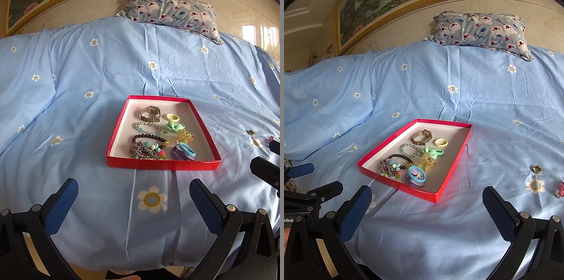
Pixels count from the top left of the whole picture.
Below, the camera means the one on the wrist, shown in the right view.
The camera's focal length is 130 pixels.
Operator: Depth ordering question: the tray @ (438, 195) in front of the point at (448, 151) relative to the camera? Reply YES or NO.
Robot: YES
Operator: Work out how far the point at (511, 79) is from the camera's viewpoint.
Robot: 47.1 centimeters
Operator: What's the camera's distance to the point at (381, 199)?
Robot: 22.4 centimeters
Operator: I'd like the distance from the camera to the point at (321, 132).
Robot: 54.3 centimeters
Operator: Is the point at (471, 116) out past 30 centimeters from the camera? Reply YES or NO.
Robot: YES
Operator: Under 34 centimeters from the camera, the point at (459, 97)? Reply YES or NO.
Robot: NO
